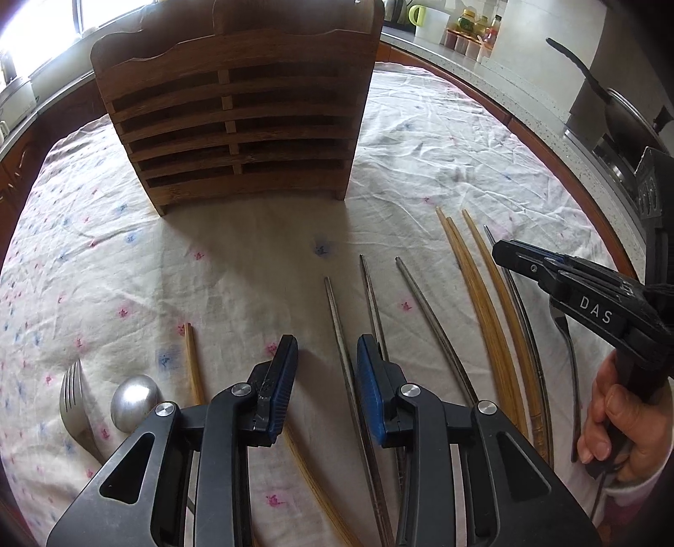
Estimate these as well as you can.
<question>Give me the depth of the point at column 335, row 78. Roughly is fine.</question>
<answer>around 10 cm</answer>
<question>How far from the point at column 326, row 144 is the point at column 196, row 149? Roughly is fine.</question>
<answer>around 8 cm</answer>
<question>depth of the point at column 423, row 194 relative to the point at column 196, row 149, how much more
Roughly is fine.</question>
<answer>around 6 cm</answer>
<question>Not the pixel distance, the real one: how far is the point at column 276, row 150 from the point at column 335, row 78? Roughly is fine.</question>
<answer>around 6 cm</answer>
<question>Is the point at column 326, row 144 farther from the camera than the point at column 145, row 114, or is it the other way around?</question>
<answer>the point at column 326, row 144</answer>
